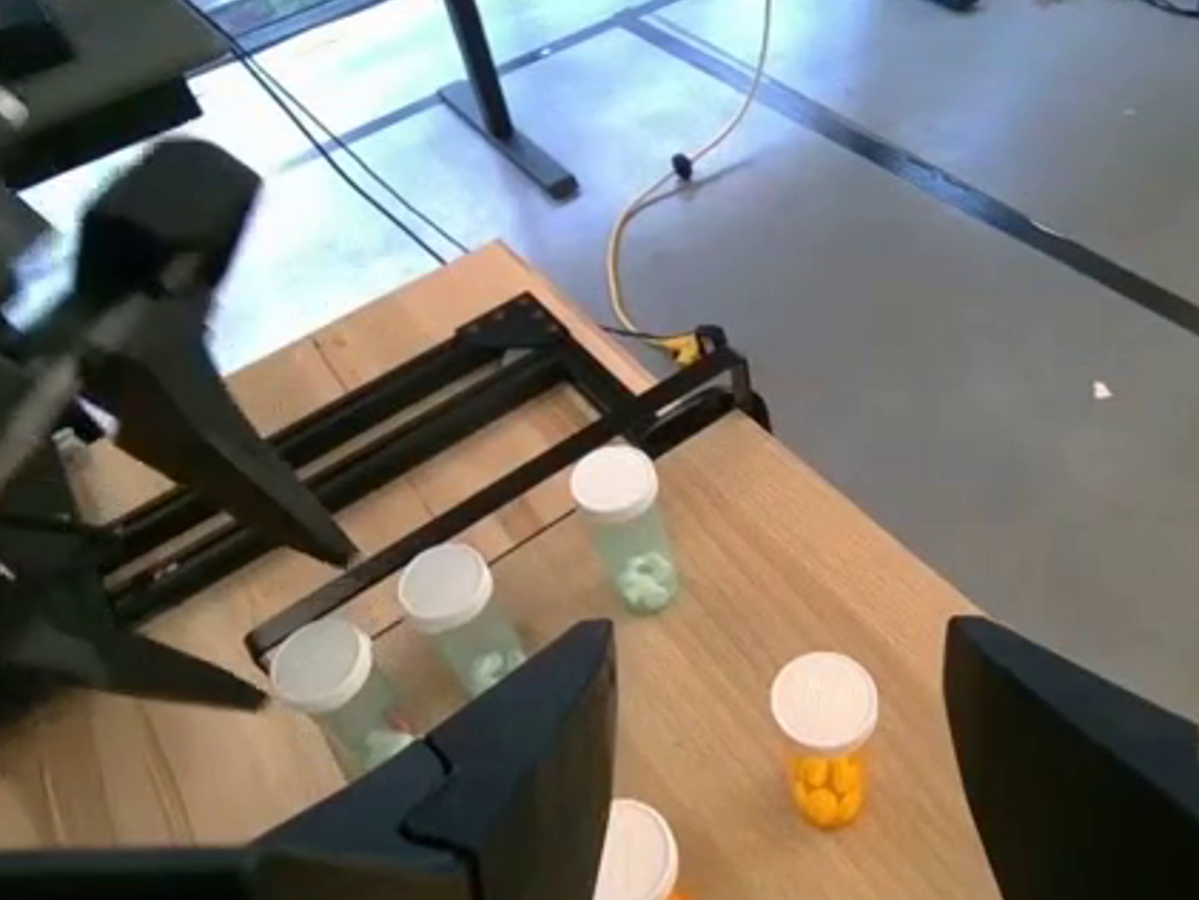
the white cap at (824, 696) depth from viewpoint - 0.229 m
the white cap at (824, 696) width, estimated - 0.025 m
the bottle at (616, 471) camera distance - 0.286 m
